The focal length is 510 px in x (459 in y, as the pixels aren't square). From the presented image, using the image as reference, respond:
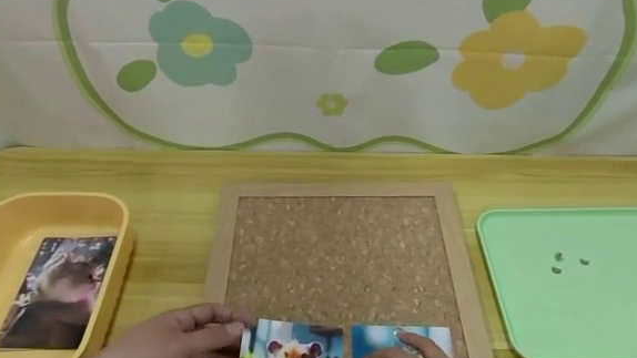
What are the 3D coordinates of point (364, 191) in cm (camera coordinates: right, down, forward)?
(6.0, 1.8, 67.1)

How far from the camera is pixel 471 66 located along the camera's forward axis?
63.3cm

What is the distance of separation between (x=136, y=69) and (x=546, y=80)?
512 millimetres

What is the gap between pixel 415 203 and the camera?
0.657 meters

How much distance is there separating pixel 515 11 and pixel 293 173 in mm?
346

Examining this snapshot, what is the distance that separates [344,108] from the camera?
68.5 cm

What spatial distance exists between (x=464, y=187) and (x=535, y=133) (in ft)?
0.443

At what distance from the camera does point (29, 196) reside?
1.999 ft

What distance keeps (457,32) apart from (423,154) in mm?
207

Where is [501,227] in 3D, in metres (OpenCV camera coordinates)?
(0.230, 0.067, 0.639)

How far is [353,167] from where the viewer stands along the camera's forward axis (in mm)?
710

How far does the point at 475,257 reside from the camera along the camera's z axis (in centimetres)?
60.4

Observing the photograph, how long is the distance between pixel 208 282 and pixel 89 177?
0.268m

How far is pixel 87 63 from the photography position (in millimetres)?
644

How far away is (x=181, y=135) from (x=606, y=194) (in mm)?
588

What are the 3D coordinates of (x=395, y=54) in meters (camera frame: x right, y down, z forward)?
(0.093, -0.166, 0.625)

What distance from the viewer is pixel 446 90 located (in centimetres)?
66.1

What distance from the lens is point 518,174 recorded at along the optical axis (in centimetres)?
71.6
